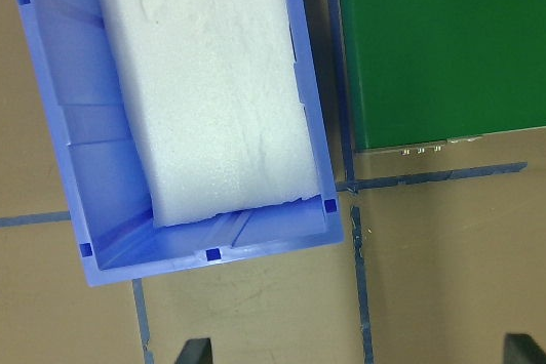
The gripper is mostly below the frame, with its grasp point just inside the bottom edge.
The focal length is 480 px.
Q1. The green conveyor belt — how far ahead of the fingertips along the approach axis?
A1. 269 millimeters

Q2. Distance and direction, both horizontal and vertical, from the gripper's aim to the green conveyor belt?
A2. right: 120 millimeters; up: 140 millimeters

